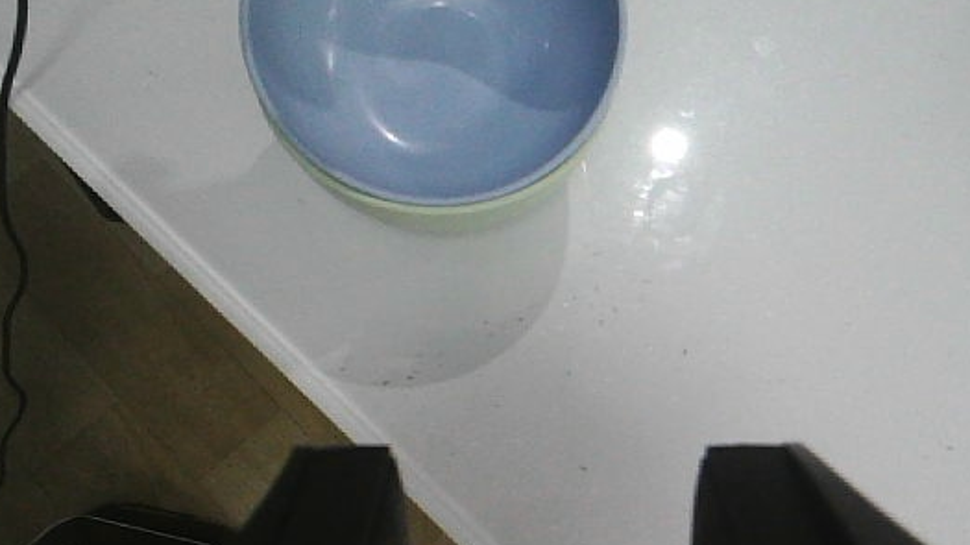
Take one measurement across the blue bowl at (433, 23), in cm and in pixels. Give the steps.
True span ≈ 13.3 cm
Edge pixels: (242, 26), (621, 26)
Span in pixels = 621 − 242 = 379 px
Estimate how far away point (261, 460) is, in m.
1.063
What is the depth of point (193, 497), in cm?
104.4
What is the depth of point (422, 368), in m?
0.347
